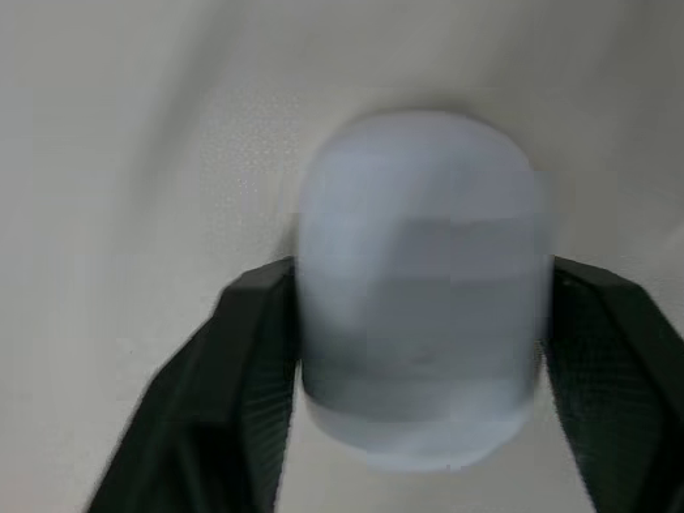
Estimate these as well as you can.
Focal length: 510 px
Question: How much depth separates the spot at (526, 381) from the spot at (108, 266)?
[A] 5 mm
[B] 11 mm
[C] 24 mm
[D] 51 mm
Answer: C

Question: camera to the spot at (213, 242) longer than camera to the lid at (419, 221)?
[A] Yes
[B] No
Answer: A

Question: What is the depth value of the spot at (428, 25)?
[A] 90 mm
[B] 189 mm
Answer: A

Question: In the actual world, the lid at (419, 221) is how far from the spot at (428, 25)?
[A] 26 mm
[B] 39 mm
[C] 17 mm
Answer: B

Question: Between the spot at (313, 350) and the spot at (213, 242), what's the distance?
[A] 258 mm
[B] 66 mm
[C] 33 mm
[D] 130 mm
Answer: C

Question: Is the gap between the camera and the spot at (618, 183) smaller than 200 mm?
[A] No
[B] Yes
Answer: B

